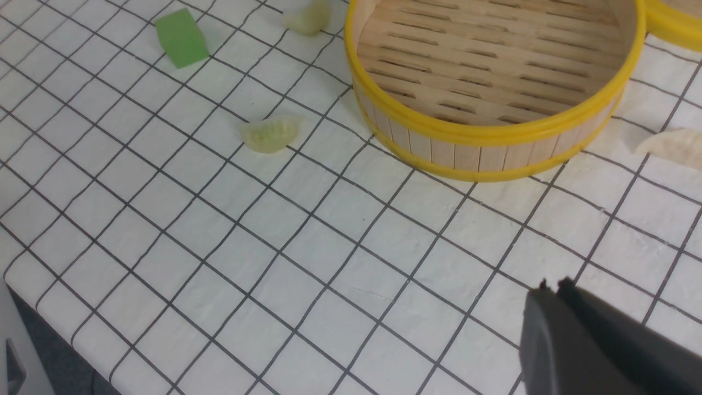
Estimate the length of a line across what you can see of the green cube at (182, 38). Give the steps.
Physical size ~ 4.0 cm
Edge pixels: (162, 46), (200, 31)
Size in the image = sqrt((200 - 162)**2 + (46 - 31)**2) = 41 px
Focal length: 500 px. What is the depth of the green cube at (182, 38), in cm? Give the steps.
Depth = focal length * physical size / size in the image = 500 * 4.0 / 41 = 48.8 cm
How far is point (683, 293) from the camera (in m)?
0.331
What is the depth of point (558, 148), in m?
0.363
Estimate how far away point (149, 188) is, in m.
0.442
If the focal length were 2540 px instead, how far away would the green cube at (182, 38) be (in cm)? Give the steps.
Depth = focal length * physical size / size in the image = 2540 * 4.0 / 41 = 247.8 cm
